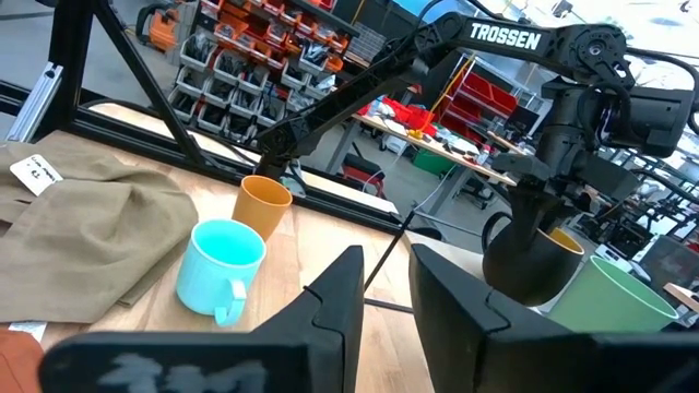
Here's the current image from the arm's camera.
**Question:** In a left-right flipped copy of this image, is the gripper to the right or left of the green cup?
**Answer:** right

**Question:** A robot computes the horizontal offset from the blue mug near (x=234, y=268) to the black mug near (x=528, y=269) in image pixels, with x increasing rightward. Is that offset positive or negative?
**Answer:** positive

**Question:** To bring the green cup toward the handle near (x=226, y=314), should the gripper drag it leftward in the image?
**Answer:** yes

**Question:** If the black mug near (x=528, y=269) slid a bit rightward in the camera's view, would the room between it and the gripper become larger or smaller?
**Answer:** larger

**Question:** Is a small leftward camera yaw a good way to centre the handle?
**Answer:** yes

